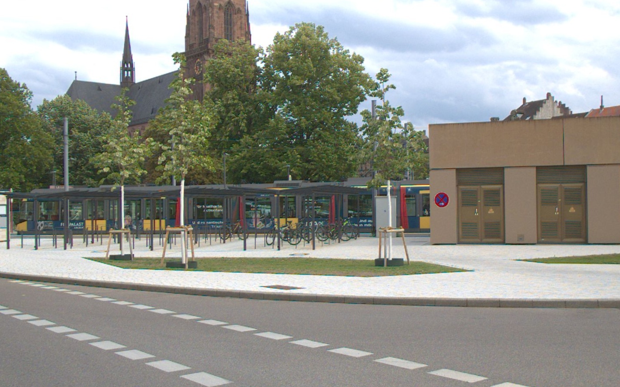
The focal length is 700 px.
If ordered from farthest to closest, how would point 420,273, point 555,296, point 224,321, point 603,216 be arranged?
1. point 603,216
2. point 420,273
3. point 555,296
4. point 224,321

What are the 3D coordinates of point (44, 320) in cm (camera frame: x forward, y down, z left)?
(970, 166, 364)

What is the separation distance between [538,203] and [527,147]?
211cm

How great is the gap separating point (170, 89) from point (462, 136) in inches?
480

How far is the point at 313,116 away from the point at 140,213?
99.9 feet

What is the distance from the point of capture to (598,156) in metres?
26.0

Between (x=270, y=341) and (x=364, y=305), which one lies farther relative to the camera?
(x=364, y=305)

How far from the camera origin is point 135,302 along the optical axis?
38.1ft

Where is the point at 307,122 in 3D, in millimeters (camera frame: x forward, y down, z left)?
(72100, -6954, 301)

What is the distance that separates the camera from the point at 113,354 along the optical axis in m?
7.23

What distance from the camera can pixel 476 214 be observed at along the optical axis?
90.2ft

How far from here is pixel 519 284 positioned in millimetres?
13380

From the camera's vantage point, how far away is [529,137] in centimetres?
2664

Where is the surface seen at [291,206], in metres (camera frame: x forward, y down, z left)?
(42.68, 0.76, 1.16)

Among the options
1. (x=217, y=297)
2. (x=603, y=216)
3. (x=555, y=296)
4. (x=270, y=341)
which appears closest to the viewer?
(x=270, y=341)

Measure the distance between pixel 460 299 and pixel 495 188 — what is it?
16906mm

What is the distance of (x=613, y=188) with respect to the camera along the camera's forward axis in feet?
84.7

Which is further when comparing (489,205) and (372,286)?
(489,205)

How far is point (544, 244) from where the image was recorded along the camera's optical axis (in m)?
25.8

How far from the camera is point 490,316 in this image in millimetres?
9630

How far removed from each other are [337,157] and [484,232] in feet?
149

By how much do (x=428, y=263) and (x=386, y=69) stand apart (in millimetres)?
5756

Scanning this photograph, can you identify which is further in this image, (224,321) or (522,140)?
(522,140)
